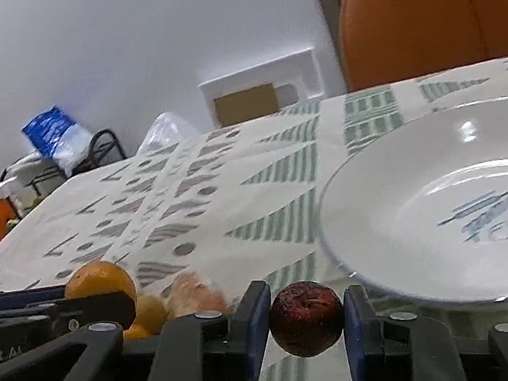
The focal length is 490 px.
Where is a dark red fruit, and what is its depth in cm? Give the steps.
Location: (305, 310)
Endpoints: (306, 281), (306, 357)
Apparent span = 357 - 281 = 76 px
Actual span ~ 2.0 cm
Depth = focal length * actual span / apparent span = 490 * 2.0 / 76 = 12.9 cm
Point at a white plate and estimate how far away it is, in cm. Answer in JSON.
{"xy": [498, 203], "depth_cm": 29.3}
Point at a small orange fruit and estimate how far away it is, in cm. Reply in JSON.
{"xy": [97, 277], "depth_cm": 20.9}
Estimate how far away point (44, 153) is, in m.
1.815
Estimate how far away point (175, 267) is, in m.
0.360
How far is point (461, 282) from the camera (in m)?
0.246
